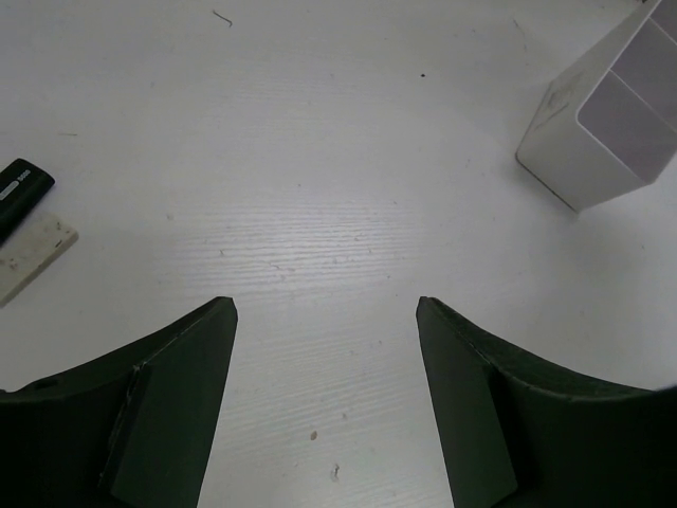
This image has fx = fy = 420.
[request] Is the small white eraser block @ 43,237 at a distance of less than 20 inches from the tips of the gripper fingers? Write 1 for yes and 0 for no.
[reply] 1
